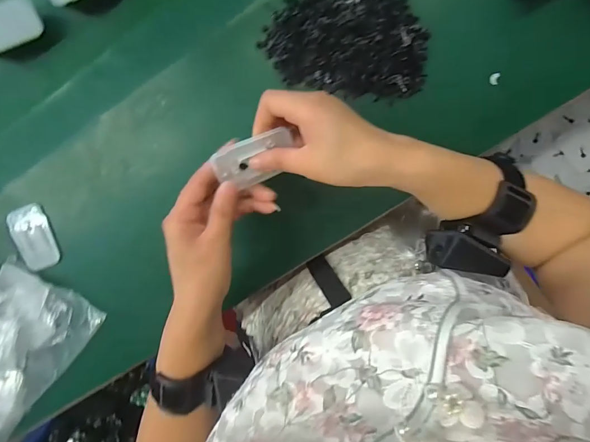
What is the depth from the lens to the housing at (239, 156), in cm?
28.7
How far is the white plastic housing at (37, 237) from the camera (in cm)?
38.6
